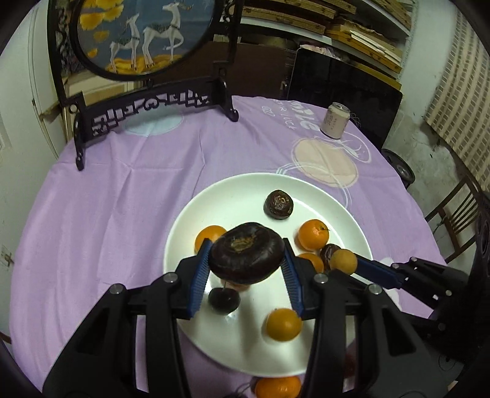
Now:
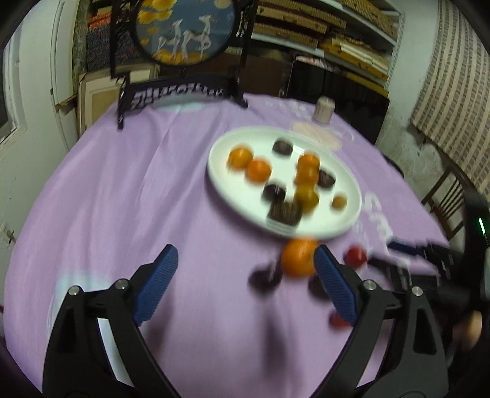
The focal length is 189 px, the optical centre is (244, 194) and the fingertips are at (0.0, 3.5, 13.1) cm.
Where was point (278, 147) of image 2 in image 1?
[272, 206]
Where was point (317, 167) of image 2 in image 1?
[324, 245]
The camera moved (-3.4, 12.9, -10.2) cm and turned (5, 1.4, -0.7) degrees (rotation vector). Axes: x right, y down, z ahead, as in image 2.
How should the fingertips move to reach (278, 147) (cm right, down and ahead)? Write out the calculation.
In image 1: (272, 206)
Lens distortion: small
With the camera's turn undone = (272, 206) rotated by (-5, -1.4, 0.7) degrees = (267, 223)
Disparity in y = 223 - 147 = 76 px
Pixels from centre = 223 - 194 = 29 px
Depth = (focal length * move down - pixels from centre * move ahead) / disparity = (189 * 12.9 - 29 * (-10.2)) / 76 = (2438.1 - (-295.8)) / 76 = 2733.9 / 76 = 36.0 cm
Right of the camera ~ 6.7 cm
Down from the camera ~ -9.2 cm
From the fingertips = (right, down, depth) - fingertips = (6.7, -9.2, 36.0) - (0.0, 3.5, 13.1) = (6.7, -12.7, 22.9) cm
Between the fingers? no
